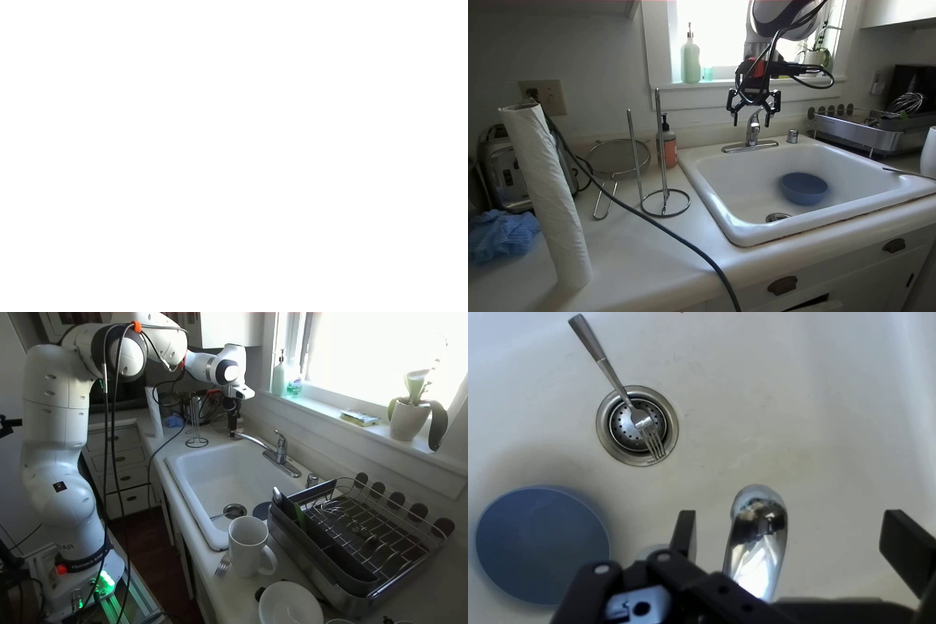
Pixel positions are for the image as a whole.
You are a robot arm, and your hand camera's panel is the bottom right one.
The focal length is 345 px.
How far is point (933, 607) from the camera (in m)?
0.08
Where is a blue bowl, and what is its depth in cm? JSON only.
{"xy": [541, 545], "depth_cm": 50.0}
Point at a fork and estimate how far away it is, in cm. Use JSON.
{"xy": [609, 372], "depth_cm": 45.9}
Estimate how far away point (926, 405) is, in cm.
41.0
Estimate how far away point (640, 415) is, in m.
0.48
